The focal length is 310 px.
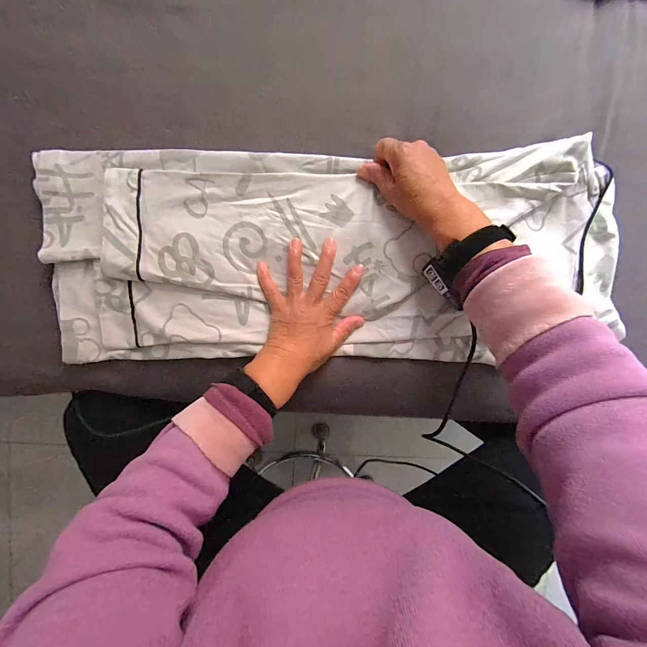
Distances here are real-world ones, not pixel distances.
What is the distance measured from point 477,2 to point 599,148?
0.753 ft

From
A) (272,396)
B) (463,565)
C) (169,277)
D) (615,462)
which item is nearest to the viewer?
(615,462)

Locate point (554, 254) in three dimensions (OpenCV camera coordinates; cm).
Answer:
(28.9, -8.6, 39.0)

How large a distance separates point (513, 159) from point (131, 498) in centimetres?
51.8

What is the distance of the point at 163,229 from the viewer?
36.9 centimetres

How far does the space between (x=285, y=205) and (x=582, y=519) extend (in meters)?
0.383

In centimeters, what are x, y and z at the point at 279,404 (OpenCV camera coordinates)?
(-4.8, 8.9, 34.1)

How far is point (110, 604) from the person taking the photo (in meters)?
0.185

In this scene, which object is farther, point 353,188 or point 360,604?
point 353,188

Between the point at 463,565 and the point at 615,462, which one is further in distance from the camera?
the point at 463,565

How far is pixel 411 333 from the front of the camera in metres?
0.392

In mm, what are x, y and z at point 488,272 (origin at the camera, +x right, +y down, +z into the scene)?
(152, -47, 286)

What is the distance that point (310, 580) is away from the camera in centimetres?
21.3

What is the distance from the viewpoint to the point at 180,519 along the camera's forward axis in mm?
256

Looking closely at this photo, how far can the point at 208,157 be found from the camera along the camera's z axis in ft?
1.219

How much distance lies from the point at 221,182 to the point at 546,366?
15.15 inches

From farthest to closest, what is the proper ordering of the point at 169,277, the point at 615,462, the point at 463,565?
the point at 169,277
the point at 463,565
the point at 615,462

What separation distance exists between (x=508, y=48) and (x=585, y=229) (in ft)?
0.773

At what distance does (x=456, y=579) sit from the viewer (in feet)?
0.705

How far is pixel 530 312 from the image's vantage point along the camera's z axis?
0.263 m

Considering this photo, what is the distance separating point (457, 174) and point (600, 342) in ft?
0.847

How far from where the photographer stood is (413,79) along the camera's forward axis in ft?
1.254

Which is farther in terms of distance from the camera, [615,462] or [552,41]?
[552,41]
